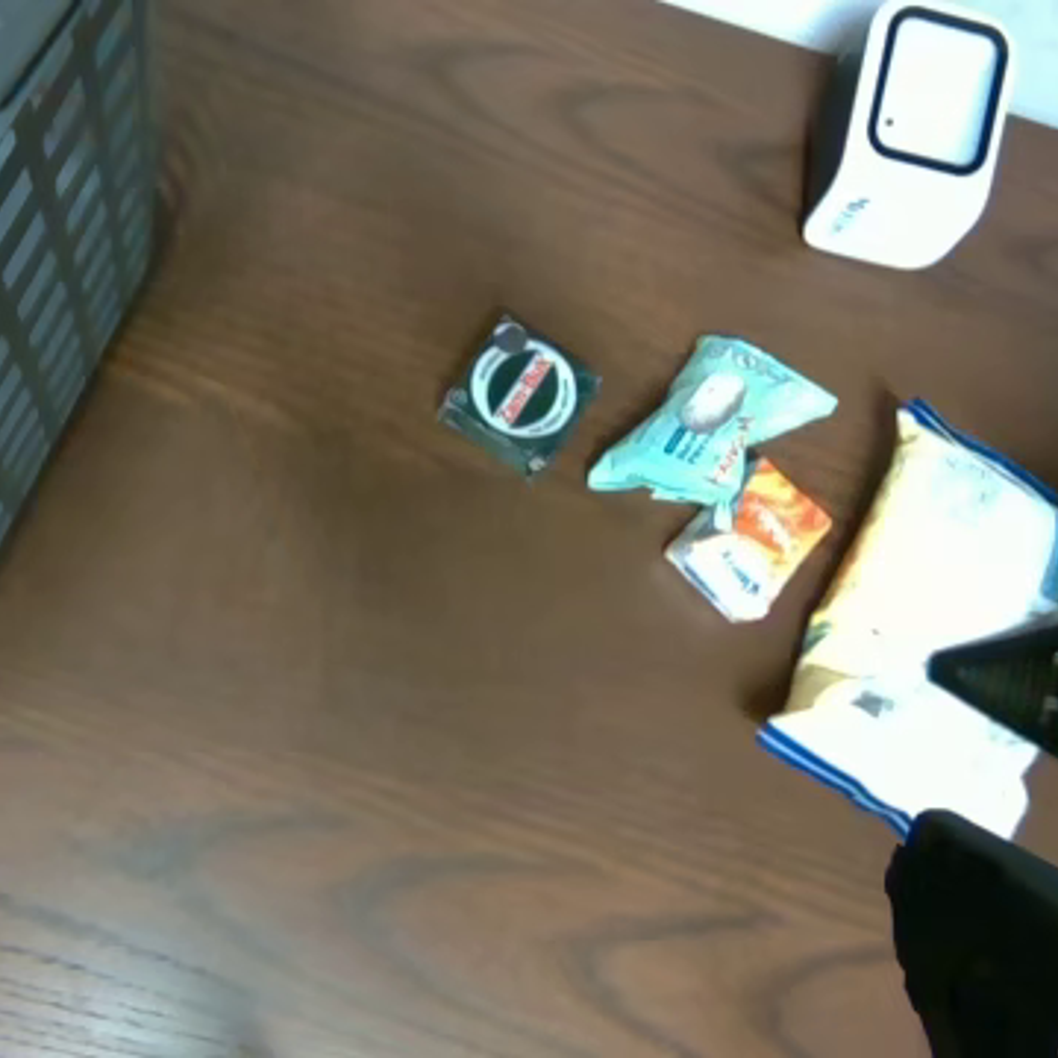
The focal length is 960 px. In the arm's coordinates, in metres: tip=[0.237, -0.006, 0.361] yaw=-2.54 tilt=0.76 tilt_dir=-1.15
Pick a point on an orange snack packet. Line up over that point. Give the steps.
Orange snack packet: at (739, 559)
Where the gripper would land: (284, 824)
Gap right in the picture: about 0.219 m
Gap up in the picture: about 0.130 m
Picture right, in the arm's axes = (cos(yaw), sin(yaw)) = (cos(-2.54), sin(-2.54)) = (-0.824, -0.566)
Picture up, in the arm's axes = (-sin(yaw), cos(yaw)) = (0.566, -0.824)
Move = gap right * picture right + gap up * picture up = 0.219 * (-0.824, -0.566) + 0.130 * (0.566, -0.824) = (-0.107, -0.231) m
Goal = tip + move = (0.237, -0.006) + (-0.107, -0.231) = (0.130, -0.237) m
Length of the move = sqrt((-0.107)^2 + (-0.231)^2) = 0.255 m
Lined up to begin with (within 0.02 m)? 0.255 >= 0.02, so no
